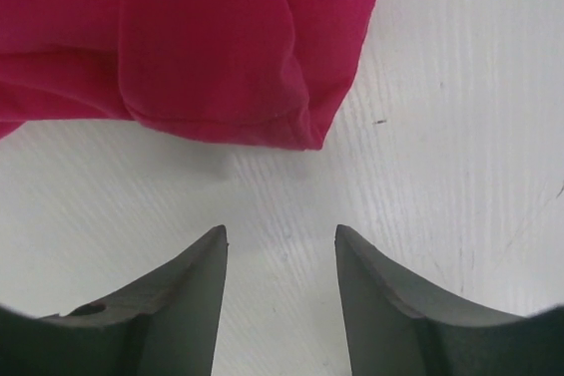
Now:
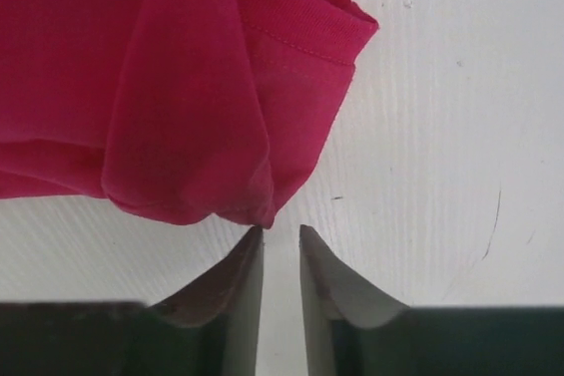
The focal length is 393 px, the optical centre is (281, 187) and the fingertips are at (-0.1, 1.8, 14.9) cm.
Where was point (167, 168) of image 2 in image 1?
[185, 75]
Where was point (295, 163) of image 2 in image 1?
[331, 72]
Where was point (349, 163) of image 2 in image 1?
[392, 78]
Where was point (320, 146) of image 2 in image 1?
[358, 48]
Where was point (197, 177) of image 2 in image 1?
[218, 85]
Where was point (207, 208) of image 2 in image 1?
[233, 124]
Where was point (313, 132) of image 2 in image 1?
[348, 29]
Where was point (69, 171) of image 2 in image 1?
[87, 82]
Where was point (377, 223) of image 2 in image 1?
[428, 152]
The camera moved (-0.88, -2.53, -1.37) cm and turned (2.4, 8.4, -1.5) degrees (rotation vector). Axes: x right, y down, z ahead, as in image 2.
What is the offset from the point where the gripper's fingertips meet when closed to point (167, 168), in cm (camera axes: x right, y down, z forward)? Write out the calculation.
Same point in image 1: (185, 75)
Lens distortion: small
With the camera's turn undone = (185, 75) rotated by (-2.4, -8.4, 1.5) degrees = (126, 84)
Shift in y = 84 - 168 = -84 px
Pixels from centre = 84 - 187 = -103 px
Depth = (focal length × move down - pixels from centre × move ahead) / shift = (393 × (-2.53) - (-103) × (-1.37)) / (-84) = (-994.29 - 141.11) / (-84) = -1135.4 / (-84) = 13.5 cm
Right of the camera = (x - centre x) × depth / focal length = (167 - 281) × 13.5 / 393 = -3.9 cm
Down from the camera = (y - centre y) × depth / focal length = (168 - 187) × 13.5 / 393 = -0.7 cm
Offset = (right, down, depth) - fingertips = (-3.9, -0.7, 13.5) - (-0.1, 1.8, 14.9) = (-3.8, -2.5, -1.4) cm
Between the fingers? no
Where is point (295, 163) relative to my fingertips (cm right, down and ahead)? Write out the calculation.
Same point in image 1: (331, 72)
Lens distortion: small
With the camera's turn undone = (331, 72) rotated by (-2.4, -8.4, 1.5) degrees = (276, 91)
Shift in y = 91 - 163 = -72 px
Pixels from centre = 91 - 187 = -96 px
Depth = (focal length × move down - pixels from centre × move ahead) / shift = (393 × (-2.53) - (-96) × (-1.37)) / (-72) = (-994.29 - 131.52) / (-72) = -1125.81 / (-72) = 15.6 cm
Right of the camera = (x - centre x) × depth / focal length = (295 - 281) × 15.6 / 393 = 0.6 cm
Down from the camera = (y - centre y) × depth / focal length = (163 - 187) × 15.6 / 393 = -1.0 cm
Offset = (right, down, depth) - fingertips = (0.6, -1.0, 15.6) - (-0.1, 1.8, 14.9) = (0.7, -2.8, 0.7) cm
Between the fingers? no
